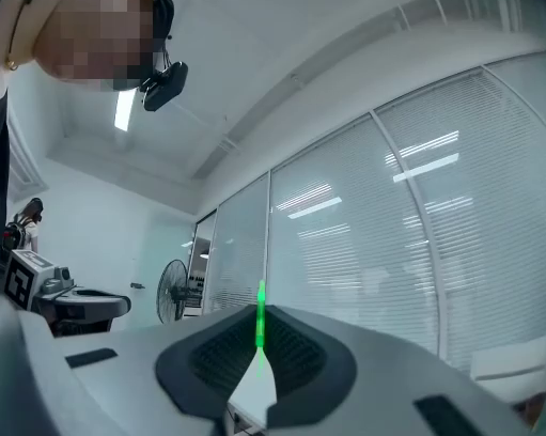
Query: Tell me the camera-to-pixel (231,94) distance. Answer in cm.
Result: About 188 cm
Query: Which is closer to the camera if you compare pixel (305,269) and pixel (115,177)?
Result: Pixel (305,269)
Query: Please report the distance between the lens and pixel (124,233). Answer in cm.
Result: About 195 cm
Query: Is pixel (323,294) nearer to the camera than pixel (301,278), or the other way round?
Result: Pixel (323,294)
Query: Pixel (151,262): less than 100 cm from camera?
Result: No
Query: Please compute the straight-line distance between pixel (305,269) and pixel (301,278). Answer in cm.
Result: About 6 cm
